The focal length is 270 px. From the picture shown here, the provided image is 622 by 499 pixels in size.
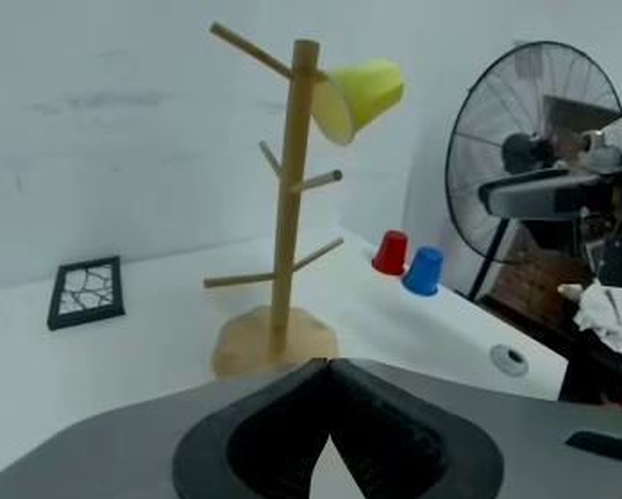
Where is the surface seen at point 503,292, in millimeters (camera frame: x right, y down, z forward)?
(1352, 322, 1660)

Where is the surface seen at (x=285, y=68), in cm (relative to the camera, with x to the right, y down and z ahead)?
(-2.1, -14.2, 18.7)

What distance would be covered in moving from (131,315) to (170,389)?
0.14m

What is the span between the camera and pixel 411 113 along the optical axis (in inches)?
28.69

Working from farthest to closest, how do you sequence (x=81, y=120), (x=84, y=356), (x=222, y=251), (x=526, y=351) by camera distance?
(x=222, y=251) → (x=526, y=351) → (x=81, y=120) → (x=84, y=356)

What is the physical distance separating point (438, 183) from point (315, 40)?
743 mm

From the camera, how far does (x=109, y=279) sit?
0.39 m

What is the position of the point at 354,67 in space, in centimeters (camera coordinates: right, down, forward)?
(3.8, -16.1, 20.7)

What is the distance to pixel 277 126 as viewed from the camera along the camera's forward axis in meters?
0.52

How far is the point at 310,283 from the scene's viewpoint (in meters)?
0.49

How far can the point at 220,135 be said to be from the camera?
1.512 ft

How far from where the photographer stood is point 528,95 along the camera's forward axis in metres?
0.63

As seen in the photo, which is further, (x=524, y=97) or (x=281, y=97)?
(x=524, y=97)

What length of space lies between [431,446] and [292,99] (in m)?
0.23

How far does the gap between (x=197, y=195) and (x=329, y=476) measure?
478 millimetres

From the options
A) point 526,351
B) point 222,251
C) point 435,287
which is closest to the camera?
point 526,351

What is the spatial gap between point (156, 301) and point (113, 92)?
0.33m

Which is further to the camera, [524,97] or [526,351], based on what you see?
[524,97]

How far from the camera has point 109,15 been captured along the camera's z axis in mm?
266

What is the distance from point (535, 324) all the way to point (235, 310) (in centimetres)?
199.6

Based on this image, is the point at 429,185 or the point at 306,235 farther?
the point at 429,185

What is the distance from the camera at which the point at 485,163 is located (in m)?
0.74

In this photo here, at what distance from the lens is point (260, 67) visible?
43.8 centimetres
